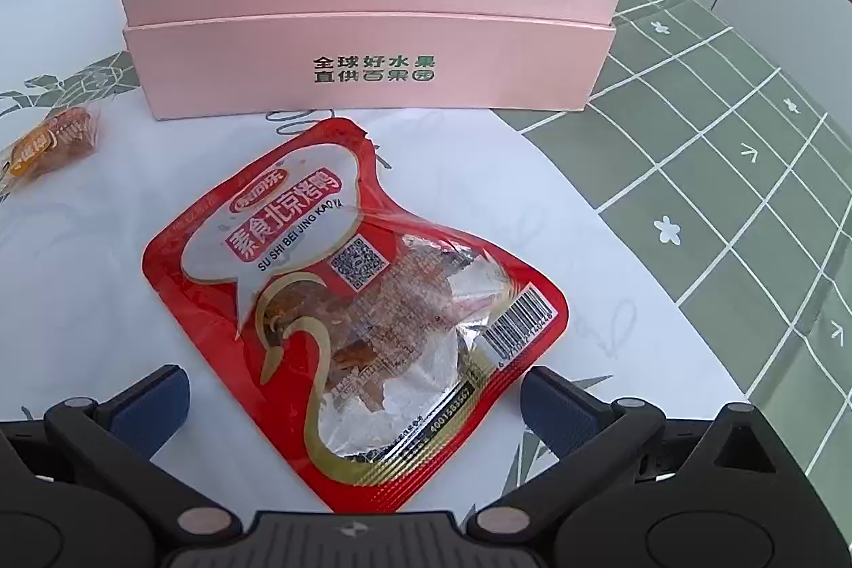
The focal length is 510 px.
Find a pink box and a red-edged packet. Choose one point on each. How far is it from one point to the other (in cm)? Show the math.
Pink box: pixel (265, 41), depth ≈ 18.0 cm
Red-edged packet: pixel (364, 329), depth ≈ 14.4 cm
Gap in the image plane ≈ 10.9 cm
Depth gap = 18.0 - 14.4 = 3.6 cm
Straight-line distance = sqrt(gap in the image plane^2 + depth gap^2) = sqrt(10.9^2 + 3.6^2) = 11.5 cm
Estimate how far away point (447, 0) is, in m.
0.17
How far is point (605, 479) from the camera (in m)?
0.07
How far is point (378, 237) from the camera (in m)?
0.15
